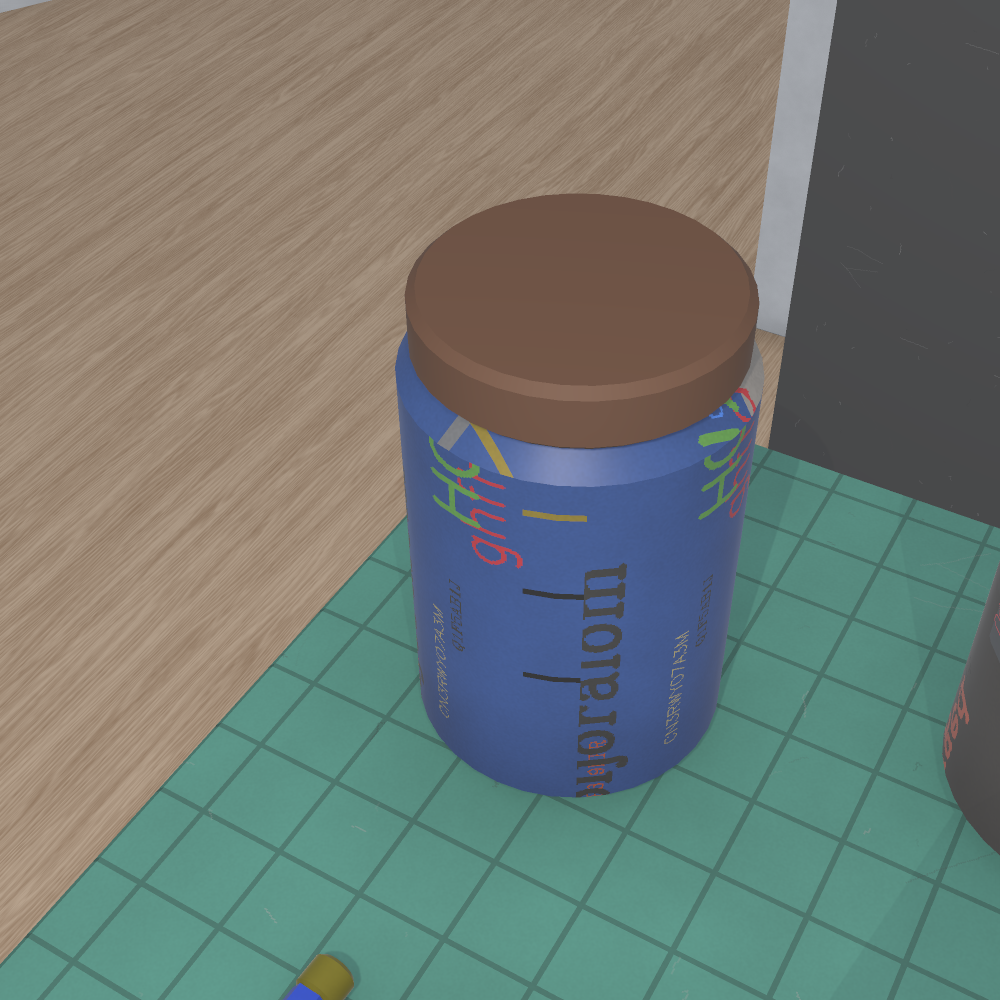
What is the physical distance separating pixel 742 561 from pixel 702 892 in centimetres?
10.6

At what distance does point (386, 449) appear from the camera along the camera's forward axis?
1756 mm

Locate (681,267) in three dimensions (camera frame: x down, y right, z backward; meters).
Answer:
(-0.046, 0.036, -0.282)

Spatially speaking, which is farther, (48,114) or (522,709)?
(48,114)

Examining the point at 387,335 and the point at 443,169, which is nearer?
the point at 387,335

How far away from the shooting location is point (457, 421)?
273 mm

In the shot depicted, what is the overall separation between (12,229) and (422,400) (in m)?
2.02

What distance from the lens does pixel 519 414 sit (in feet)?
0.85

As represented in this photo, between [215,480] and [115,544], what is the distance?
14.7 centimetres

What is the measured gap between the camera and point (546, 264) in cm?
28.3

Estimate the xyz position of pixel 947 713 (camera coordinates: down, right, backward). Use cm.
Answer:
(5.4, 11.2, -35.7)

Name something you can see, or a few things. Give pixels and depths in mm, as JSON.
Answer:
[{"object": "jar", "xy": [576, 484], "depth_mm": 265}]

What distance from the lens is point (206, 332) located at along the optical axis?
193.7cm

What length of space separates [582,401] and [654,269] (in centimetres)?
4.2

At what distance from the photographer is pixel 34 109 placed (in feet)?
7.89

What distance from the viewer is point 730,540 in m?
0.30

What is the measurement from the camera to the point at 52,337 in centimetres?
193.3
